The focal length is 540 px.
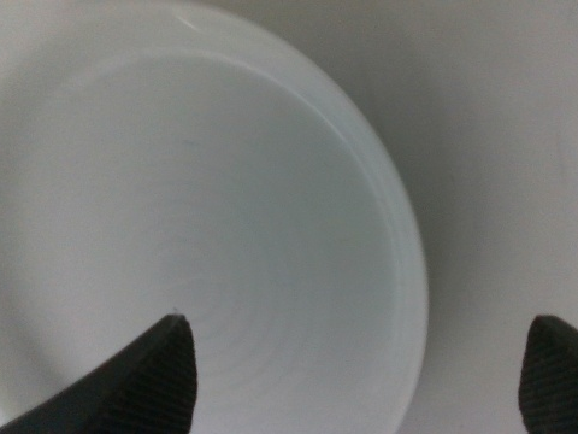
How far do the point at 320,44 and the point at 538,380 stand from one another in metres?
0.123

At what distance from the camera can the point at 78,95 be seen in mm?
203

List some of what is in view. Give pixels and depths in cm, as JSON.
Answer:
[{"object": "white bowl", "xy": [183, 205], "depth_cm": 20.0}]

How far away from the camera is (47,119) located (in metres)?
0.207

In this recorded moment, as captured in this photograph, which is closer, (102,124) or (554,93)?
(554,93)

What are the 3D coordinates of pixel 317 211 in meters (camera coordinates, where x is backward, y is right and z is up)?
(-0.188, 0.010, 0.002)

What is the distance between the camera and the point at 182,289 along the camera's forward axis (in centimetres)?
20.3

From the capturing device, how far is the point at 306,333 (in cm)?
19.2

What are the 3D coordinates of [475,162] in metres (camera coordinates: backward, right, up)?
(-0.172, 0.060, 0.018)

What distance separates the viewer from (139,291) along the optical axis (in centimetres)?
20.8

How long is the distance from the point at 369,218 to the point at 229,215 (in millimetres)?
50

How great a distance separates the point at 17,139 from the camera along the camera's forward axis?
21.3 cm

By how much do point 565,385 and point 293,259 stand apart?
0.355ft

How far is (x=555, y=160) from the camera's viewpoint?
0.167m

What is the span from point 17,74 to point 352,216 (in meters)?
0.137

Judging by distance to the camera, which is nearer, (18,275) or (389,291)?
(389,291)

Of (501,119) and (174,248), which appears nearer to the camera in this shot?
(501,119)

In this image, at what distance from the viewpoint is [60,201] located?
211 mm
